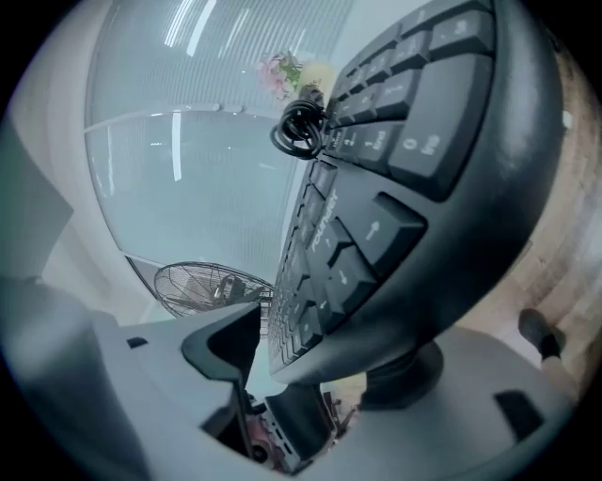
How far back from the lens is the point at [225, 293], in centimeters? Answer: 63.6
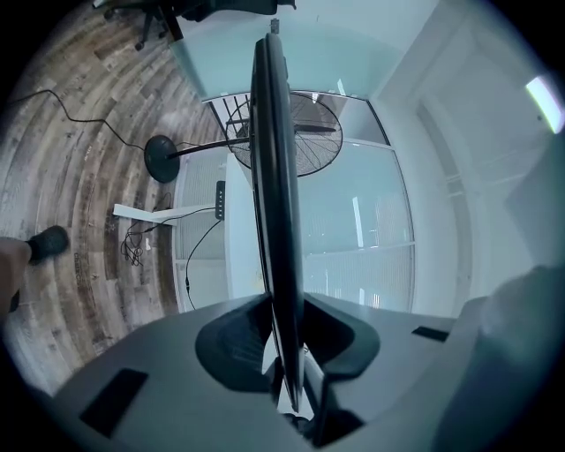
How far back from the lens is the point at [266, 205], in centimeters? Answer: 6.5
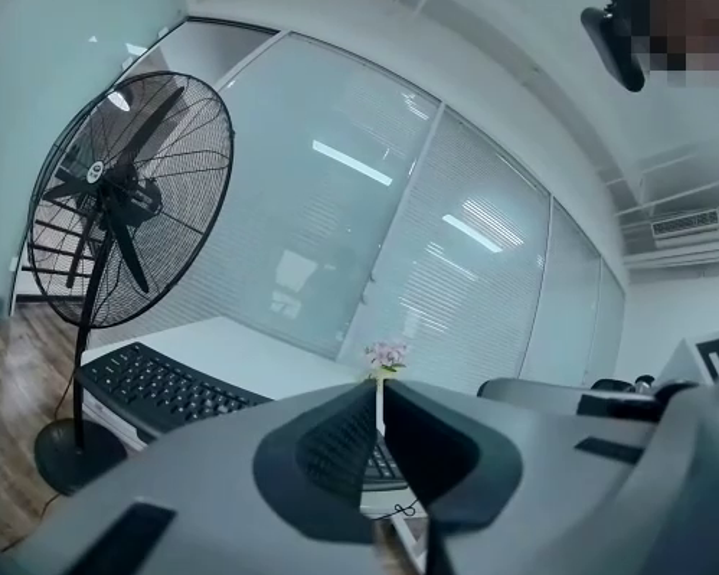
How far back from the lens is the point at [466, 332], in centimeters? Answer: 95.1
